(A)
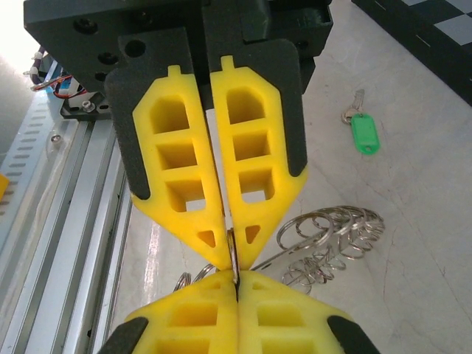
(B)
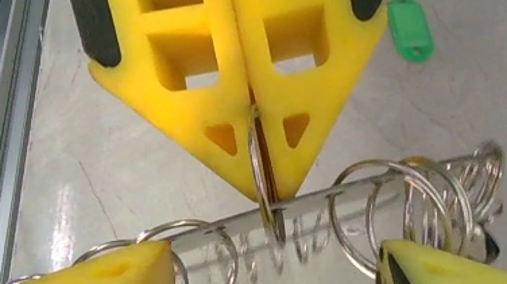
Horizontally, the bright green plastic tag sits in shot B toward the right.
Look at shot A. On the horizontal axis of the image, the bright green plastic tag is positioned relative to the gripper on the right.
